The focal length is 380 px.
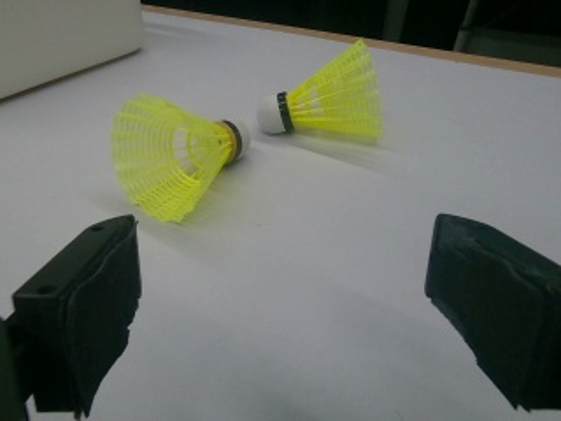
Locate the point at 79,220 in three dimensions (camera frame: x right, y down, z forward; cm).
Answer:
(-10.8, 0.5, 19.6)

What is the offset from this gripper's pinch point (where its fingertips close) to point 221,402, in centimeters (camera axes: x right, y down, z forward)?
(-2.0, 5.7, 1.6)

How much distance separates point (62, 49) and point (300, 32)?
11.76 inches

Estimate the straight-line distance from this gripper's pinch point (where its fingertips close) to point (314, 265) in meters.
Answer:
0.070

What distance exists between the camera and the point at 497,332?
79 millimetres

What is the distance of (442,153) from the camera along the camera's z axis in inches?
10.26

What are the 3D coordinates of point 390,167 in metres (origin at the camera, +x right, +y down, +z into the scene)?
(0.068, -0.027, 0.246)

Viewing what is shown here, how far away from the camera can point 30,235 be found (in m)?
0.185

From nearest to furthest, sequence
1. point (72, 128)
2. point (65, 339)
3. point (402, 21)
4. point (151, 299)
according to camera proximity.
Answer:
point (65, 339)
point (151, 299)
point (72, 128)
point (402, 21)

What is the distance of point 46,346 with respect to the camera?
61 mm

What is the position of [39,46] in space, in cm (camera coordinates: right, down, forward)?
(-20.7, -14.1, 30.9)

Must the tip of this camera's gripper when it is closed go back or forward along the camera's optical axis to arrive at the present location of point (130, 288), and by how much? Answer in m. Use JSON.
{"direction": "back", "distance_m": 0.027}

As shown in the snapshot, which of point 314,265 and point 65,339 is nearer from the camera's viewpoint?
point 65,339

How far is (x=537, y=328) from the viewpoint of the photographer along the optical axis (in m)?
0.069

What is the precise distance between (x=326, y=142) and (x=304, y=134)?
19 millimetres

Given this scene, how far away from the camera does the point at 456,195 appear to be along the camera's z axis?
0.742 ft

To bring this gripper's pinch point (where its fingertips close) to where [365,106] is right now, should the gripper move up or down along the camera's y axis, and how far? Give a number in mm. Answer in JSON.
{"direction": "up", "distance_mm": 74}

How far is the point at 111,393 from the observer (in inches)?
5.03

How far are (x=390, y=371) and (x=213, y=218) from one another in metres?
0.111

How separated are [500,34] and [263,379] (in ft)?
5.449

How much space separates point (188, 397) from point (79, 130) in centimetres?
22.2

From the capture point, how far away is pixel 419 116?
0.302 meters

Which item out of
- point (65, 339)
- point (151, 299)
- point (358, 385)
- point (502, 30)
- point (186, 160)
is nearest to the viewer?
point (65, 339)

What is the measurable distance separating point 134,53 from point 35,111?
5.93 inches

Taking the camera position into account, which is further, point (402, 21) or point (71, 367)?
point (402, 21)

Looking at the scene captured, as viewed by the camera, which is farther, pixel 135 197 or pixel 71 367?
pixel 135 197

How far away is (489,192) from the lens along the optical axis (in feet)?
0.753
